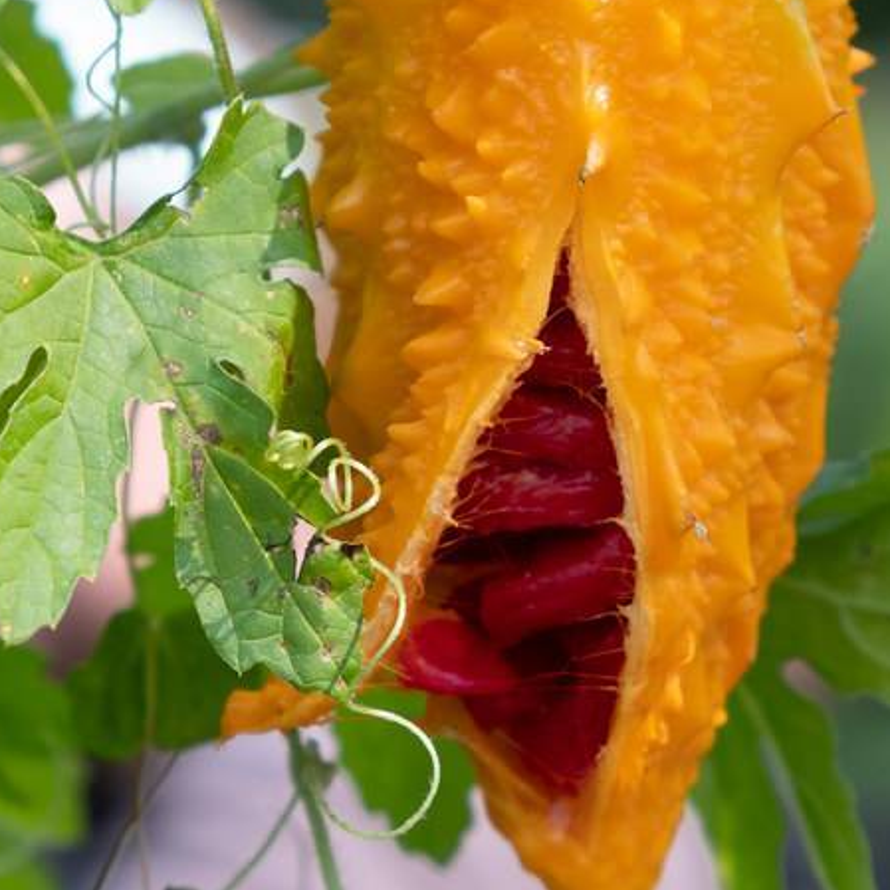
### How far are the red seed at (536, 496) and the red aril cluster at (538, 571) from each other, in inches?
Somewhere around 0.3 in.

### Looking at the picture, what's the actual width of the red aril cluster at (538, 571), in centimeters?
Around 1.7 cm, I'd say.

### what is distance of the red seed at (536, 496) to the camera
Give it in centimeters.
That's 27.9 cm.

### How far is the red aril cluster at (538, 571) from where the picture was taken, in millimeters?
It's about 283 mm away.

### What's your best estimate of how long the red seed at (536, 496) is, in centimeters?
My estimate is 1.4 cm.

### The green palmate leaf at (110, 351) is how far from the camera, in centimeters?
Estimated at 26.7 cm.

